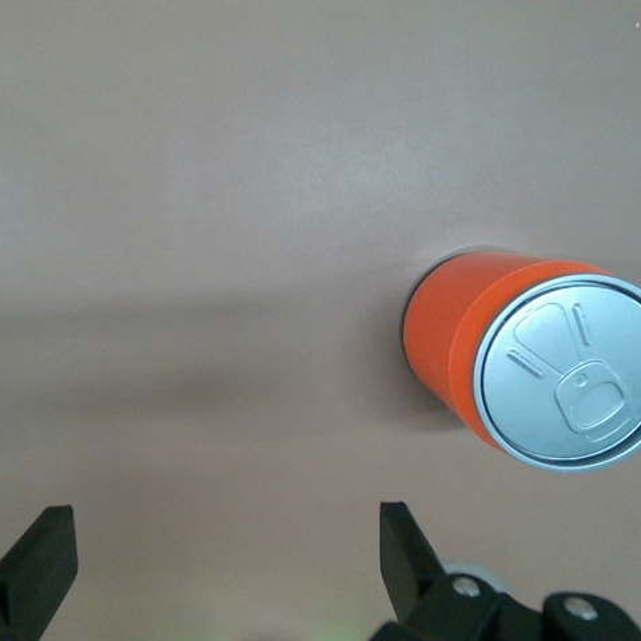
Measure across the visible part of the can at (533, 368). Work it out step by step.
Physical size ≈ 16.5 cm
Opposite edges: (495, 446), (586, 264)
Size in pixels = √((586 − 495)² + (446 − 264)²) = 203 px
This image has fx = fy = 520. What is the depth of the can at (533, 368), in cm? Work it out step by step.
Depth = focal length × physical size ÷ size in pixels = 520 × 16.5 ÷ 203 = 42.3 cm
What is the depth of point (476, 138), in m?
0.573
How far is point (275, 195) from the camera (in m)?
0.592
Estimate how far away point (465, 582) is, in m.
0.102
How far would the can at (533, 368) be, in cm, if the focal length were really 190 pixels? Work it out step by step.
Depth = focal length × physical size ÷ size in pixels = 190 × 16.5 ÷ 203 = 15.4 cm
